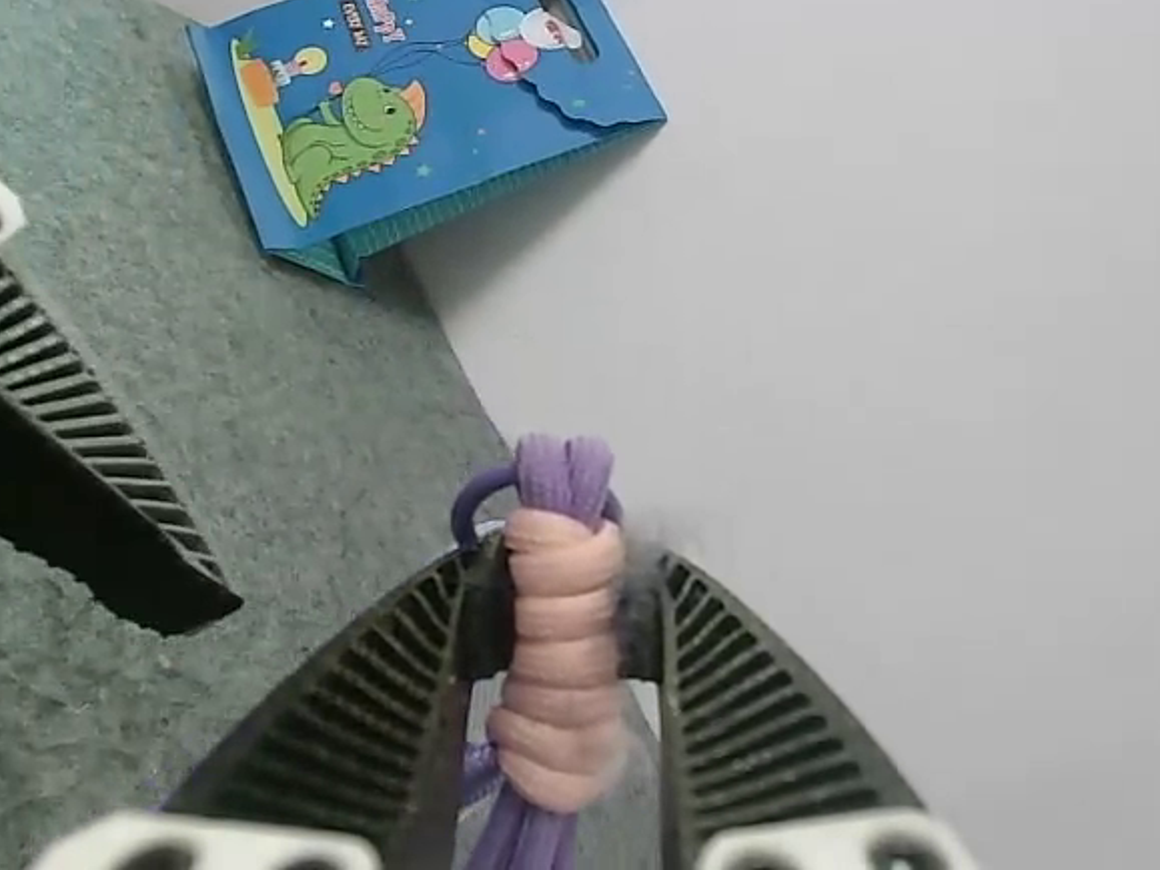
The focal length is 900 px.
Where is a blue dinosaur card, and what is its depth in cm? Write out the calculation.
Position in the image: (431, 77)
Opposite edges: (230, 167), (616, 26)
Size in pixels = √((616 − 230)² + (167 − 26)²) = 411 px
Actual size ≈ 26.7 cm
Depth = focal length × actual size ÷ size in pixels = 900 × 26.7 ÷ 411 = 58.5 cm
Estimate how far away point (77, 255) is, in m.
0.436
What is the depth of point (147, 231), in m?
0.485
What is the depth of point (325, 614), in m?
0.417
